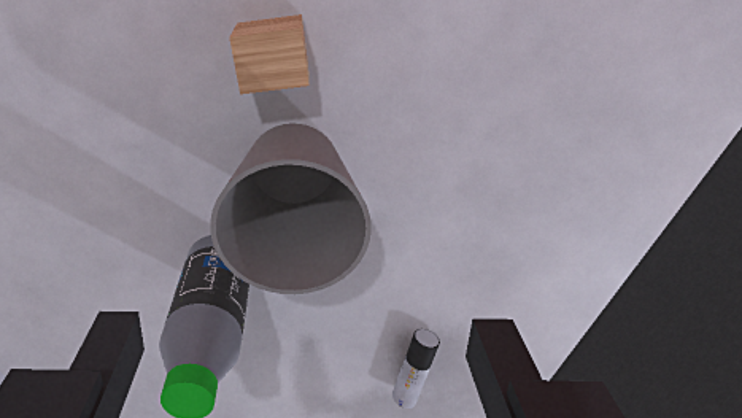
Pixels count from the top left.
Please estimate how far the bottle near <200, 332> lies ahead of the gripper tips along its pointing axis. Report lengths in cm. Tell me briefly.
Estimated 12.2 cm.

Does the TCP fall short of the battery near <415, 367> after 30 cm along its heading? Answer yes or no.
no

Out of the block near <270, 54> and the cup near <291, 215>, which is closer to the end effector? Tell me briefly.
the block

